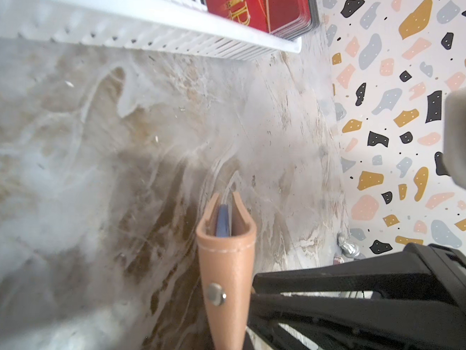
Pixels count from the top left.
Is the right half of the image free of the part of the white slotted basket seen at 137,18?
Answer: yes
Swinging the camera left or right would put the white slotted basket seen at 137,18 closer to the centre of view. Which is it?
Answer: left
